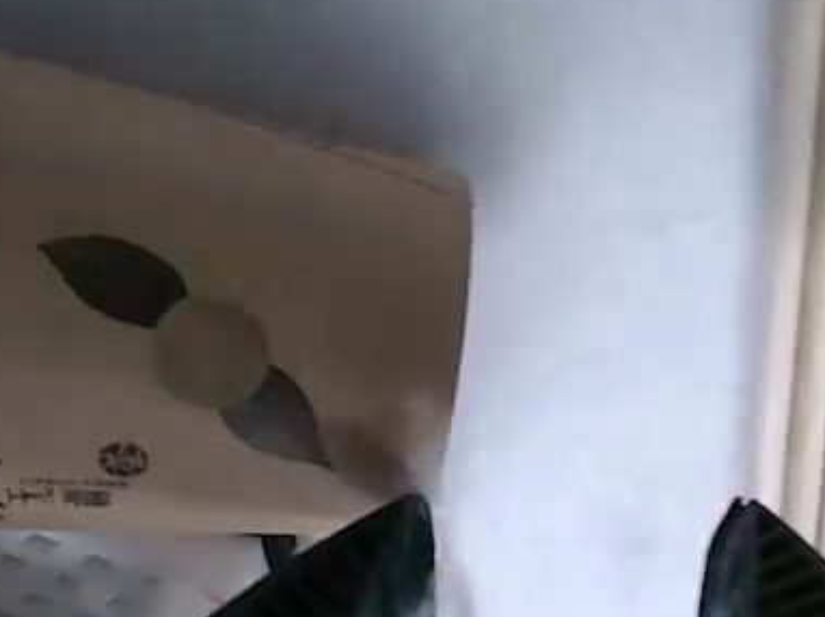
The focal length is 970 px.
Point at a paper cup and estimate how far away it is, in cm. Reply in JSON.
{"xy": [85, 296], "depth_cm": 11.2}
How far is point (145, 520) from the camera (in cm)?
13.1
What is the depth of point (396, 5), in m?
0.14
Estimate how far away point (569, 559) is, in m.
0.19
